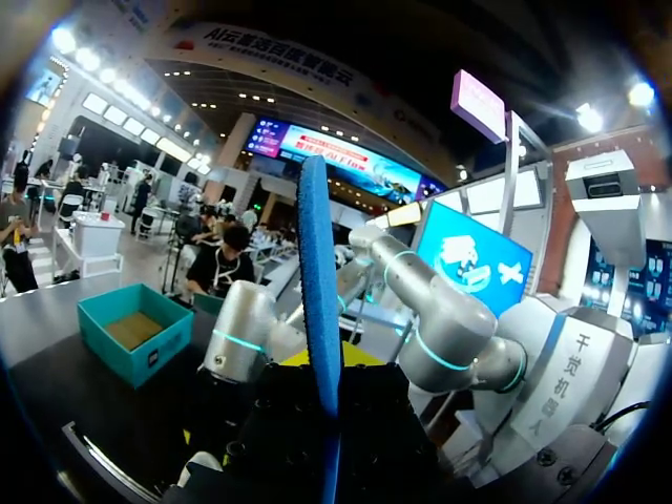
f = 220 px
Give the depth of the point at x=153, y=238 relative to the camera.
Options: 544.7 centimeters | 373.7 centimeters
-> 373.7 centimeters
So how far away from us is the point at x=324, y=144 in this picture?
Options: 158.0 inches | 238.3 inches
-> 238.3 inches
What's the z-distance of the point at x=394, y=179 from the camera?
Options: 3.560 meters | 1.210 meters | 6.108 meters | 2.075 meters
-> 6.108 meters
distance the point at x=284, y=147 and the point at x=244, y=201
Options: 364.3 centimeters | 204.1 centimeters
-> 204.1 centimeters
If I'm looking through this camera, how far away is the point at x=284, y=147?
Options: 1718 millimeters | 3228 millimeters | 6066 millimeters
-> 6066 millimeters
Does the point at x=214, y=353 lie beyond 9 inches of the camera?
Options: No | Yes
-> Yes
